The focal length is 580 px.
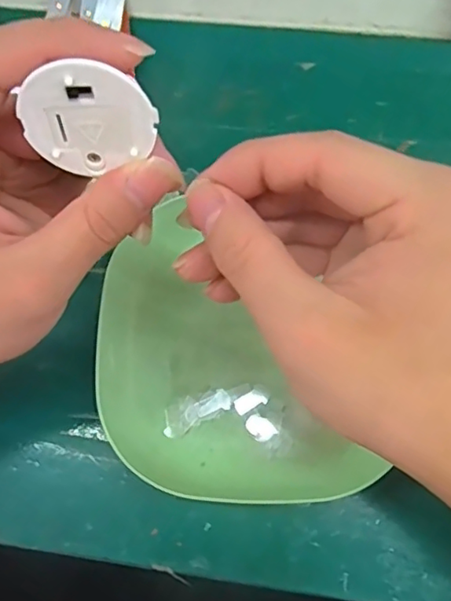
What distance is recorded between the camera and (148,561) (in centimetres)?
25.4

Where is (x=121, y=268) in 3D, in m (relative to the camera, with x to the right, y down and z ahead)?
(-0.049, -0.015, 0.274)

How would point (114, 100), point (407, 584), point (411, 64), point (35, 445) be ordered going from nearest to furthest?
point (114, 100), point (407, 584), point (35, 445), point (411, 64)

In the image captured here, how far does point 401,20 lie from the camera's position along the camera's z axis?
345mm

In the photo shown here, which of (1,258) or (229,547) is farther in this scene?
(229,547)

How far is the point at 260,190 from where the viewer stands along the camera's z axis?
0.182m

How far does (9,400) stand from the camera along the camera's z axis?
28.4 cm

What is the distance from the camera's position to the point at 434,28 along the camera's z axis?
0.341m

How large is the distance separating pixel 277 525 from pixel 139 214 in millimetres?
154

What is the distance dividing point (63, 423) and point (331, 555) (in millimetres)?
142

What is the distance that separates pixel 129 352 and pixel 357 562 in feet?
0.459

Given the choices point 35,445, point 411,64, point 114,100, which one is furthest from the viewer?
point 411,64

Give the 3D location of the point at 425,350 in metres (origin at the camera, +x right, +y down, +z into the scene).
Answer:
(0.054, 0.014, 0.157)

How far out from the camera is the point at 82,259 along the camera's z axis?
0.609 ft

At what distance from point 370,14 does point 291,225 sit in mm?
216

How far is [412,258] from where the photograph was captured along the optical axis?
6.00 inches

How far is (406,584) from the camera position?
246 millimetres

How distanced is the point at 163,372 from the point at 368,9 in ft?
0.801

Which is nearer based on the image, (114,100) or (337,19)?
(114,100)

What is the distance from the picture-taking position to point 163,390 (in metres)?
0.273

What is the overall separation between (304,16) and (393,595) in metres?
0.316

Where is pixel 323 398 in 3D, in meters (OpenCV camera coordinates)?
(0.028, 0.028, 0.164)

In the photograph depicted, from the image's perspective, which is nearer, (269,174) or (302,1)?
(269,174)
